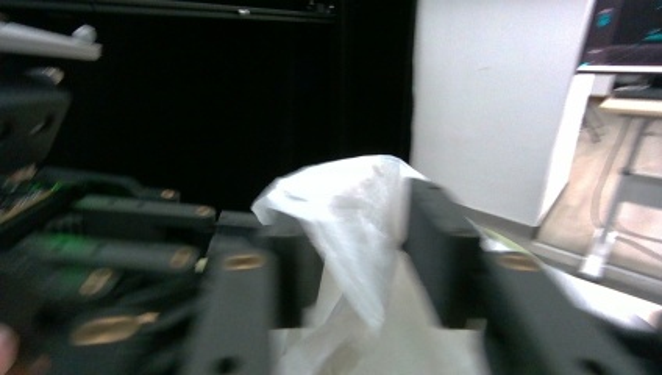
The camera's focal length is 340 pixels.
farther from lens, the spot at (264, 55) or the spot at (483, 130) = the spot at (483, 130)
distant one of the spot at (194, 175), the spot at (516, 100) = the spot at (516, 100)
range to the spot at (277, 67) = 4.6 ft
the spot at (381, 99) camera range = 5.4 ft
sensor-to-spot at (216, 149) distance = 4.3 ft
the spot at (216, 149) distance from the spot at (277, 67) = 1.4 ft
